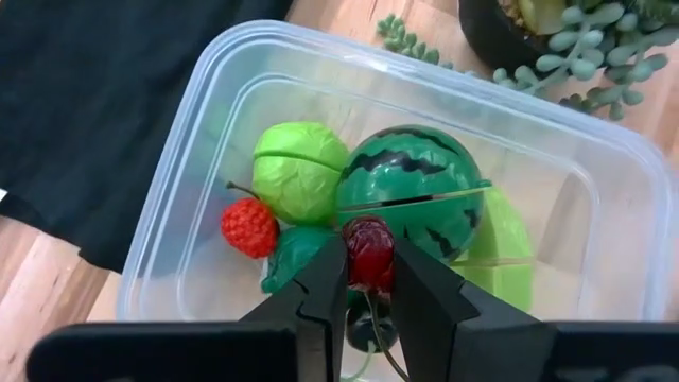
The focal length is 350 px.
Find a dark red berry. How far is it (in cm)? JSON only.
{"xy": [366, 233], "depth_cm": 9.8}
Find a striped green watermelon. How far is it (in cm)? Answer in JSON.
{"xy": [411, 181], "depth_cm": 12.3}
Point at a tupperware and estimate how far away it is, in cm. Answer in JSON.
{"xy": [586, 180], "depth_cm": 14.4}
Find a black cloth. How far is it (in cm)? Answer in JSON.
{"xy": [100, 54], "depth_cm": 19.0}
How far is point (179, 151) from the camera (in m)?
0.111
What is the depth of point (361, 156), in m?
0.135
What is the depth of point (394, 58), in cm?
12.0
